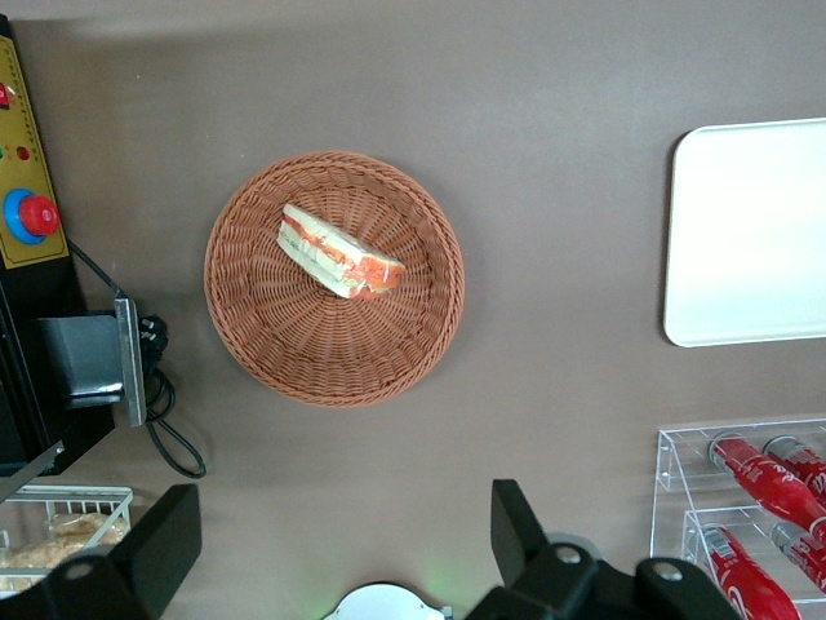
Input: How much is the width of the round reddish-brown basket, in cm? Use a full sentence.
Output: For the round reddish-brown basket, the width is 29.3 centimeters.
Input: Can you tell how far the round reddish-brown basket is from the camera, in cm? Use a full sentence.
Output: The camera is separated from the round reddish-brown basket by 61.1 centimeters.
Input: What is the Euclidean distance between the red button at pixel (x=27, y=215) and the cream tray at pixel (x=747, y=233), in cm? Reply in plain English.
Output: Straight-line distance, the red button to the cream tray: 81.1 centimeters.
